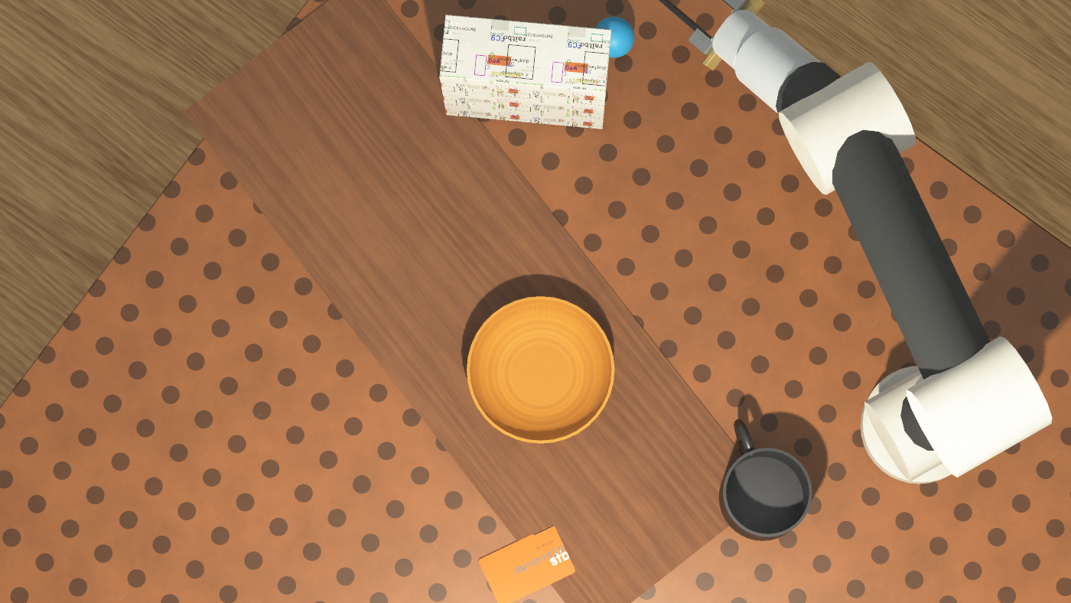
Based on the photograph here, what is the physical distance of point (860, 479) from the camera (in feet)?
11.36

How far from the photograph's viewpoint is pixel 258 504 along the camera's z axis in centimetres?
346.2

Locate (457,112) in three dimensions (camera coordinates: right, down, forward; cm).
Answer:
(-8.0, -19.5, 348.5)

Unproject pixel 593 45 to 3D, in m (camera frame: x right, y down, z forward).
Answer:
(0.057, -0.250, 3.292)

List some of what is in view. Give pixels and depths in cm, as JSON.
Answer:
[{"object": "card", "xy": [527, 565], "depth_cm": 344.9}, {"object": "mug", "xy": [763, 490], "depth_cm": 345.3}]

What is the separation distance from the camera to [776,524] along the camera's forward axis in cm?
344.9

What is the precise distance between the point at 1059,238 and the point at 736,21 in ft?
3.74

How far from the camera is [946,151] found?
14.261ft

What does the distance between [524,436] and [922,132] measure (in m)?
1.11

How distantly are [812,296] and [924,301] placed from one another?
0.42m

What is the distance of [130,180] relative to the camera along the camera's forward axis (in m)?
4.35

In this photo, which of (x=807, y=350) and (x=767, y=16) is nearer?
(x=807, y=350)

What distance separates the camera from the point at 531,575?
3448mm

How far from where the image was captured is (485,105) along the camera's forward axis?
3428 mm

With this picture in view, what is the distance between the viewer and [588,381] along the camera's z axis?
3.46 m

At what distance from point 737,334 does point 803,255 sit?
0.11m

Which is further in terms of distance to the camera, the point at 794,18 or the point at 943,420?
the point at 794,18

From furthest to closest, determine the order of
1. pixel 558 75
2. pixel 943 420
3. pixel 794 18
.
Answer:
pixel 794 18 > pixel 558 75 > pixel 943 420
